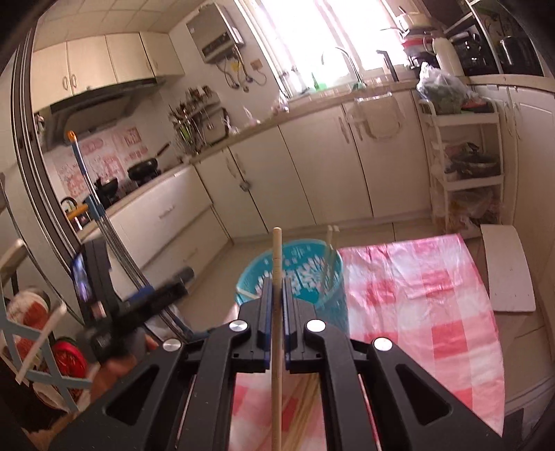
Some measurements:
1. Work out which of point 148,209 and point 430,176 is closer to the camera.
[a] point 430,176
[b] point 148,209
a
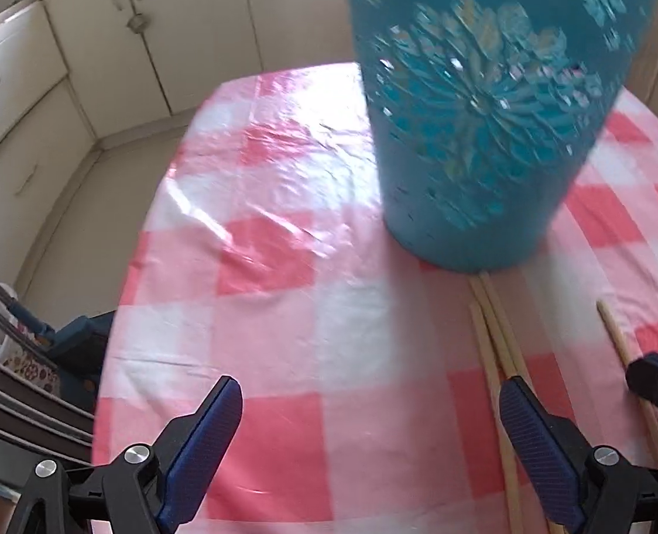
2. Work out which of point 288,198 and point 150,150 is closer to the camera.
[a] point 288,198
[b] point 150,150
a
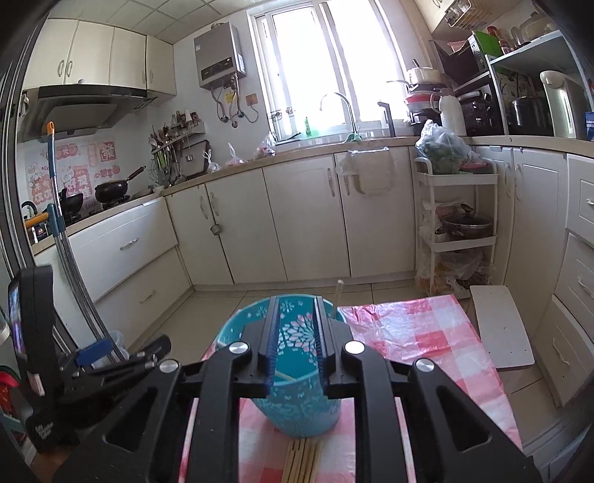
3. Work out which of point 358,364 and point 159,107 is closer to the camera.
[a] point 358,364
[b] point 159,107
a
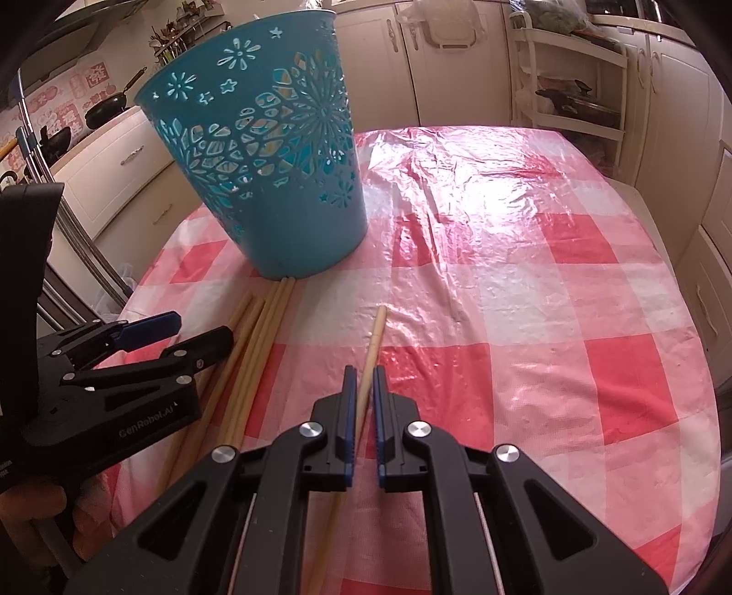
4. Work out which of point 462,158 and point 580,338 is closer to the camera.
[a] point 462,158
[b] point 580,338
b
